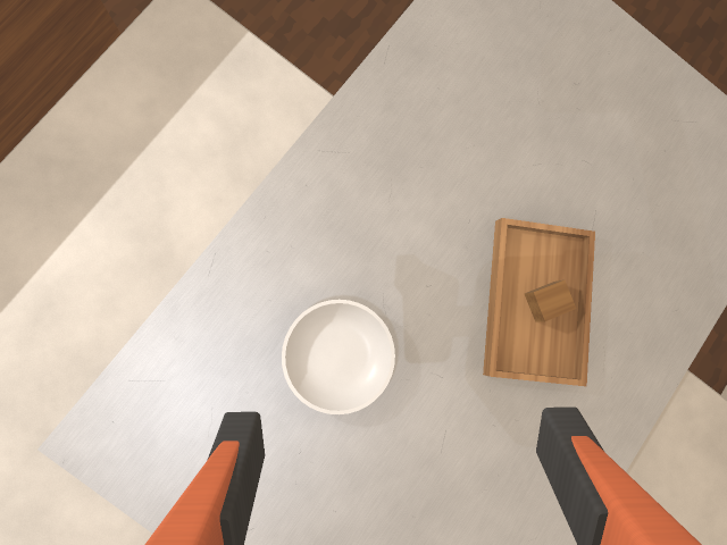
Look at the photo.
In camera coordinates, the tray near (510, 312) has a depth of seventeen inches.
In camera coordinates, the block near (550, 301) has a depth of seventeen inches.
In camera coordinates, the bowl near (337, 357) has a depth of sixteen inches.
